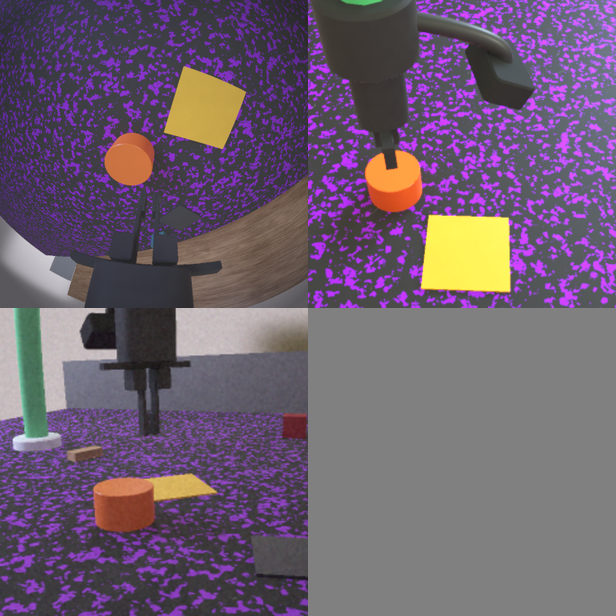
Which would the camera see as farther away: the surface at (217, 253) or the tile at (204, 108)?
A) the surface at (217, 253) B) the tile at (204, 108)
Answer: A
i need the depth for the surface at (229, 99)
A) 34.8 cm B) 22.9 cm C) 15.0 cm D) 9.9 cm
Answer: C
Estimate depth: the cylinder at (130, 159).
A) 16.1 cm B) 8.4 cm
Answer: A
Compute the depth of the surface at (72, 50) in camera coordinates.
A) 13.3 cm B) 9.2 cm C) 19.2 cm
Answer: A
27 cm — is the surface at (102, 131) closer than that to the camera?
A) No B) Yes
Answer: B
